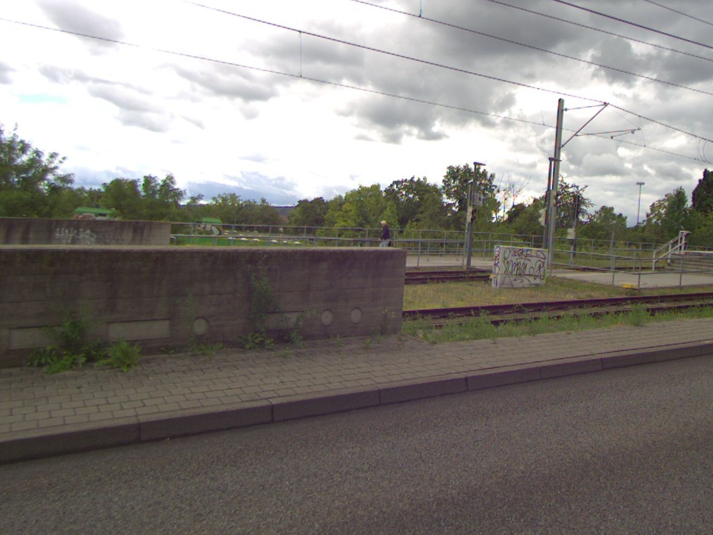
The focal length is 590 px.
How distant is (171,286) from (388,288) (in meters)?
2.66

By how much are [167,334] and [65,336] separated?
0.91 meters

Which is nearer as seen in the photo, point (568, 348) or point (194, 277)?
point (194, 277)

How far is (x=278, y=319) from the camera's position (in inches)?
267

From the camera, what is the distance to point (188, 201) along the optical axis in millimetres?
29077

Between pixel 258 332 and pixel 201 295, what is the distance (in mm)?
738

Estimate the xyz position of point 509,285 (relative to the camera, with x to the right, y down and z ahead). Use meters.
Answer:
(4.64, 0.52, 17.94)

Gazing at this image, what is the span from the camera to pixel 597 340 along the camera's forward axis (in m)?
7.41

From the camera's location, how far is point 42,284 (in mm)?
5492

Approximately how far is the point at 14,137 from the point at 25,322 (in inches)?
876

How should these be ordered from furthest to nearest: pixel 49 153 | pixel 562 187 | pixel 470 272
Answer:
pixel 562 187
pixel 49 153
pixel 470 272

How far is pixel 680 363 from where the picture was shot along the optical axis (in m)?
7.08

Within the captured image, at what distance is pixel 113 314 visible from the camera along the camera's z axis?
5856 millimetres

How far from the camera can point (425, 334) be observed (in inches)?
292

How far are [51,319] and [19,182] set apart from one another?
76.2ft

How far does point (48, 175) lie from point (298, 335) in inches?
863

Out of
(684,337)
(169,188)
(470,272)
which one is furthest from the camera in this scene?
(169,188)

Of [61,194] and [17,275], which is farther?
[61,194]

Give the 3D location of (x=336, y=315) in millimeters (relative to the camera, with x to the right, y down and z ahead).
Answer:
(-226, 546, 7155)

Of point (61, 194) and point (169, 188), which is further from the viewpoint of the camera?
point (169, 188)

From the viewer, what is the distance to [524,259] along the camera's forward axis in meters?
19.3

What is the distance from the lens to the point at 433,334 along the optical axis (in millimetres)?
7809

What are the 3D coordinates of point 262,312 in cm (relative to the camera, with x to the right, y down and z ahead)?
(-103, 48, 663)
